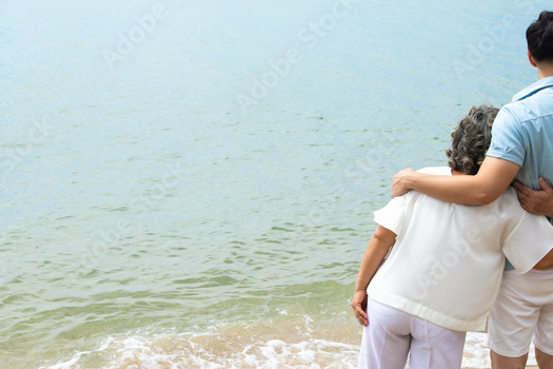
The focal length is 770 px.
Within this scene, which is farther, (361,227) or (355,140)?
(355,140)

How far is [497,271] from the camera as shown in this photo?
317 cm

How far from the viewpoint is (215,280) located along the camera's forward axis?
6.85 meters

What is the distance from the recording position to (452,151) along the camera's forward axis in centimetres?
318

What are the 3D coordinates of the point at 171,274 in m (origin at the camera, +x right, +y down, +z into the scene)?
(-0.97, 0.83, 6.98)

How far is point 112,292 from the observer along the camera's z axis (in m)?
6.54

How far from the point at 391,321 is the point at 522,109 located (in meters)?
0.99

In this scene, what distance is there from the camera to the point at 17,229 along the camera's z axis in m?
7.92

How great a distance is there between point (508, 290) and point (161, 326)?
11.1ft

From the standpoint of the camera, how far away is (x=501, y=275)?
3211 mm

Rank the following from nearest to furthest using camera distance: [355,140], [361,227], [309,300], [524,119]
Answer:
[524,119], [309,300], [361,227], [355,140]

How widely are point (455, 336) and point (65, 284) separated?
14.3 feet

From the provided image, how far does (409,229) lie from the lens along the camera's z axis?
3172mm

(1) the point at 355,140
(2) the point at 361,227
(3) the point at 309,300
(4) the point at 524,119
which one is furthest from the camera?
(1) the point at 355,140

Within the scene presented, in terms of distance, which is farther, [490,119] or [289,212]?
[289,212]

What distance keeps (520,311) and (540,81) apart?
3.10ft

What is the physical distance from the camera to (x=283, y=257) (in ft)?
24.5

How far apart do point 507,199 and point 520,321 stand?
1.79 feet

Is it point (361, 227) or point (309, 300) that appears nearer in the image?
point (309, 300)

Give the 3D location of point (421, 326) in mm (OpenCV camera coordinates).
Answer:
(597, 586, 3179)

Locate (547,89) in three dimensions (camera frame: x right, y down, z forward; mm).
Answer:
(1061, -372, 3112)

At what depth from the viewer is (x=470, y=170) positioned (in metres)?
3.10

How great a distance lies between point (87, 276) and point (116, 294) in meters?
0.51
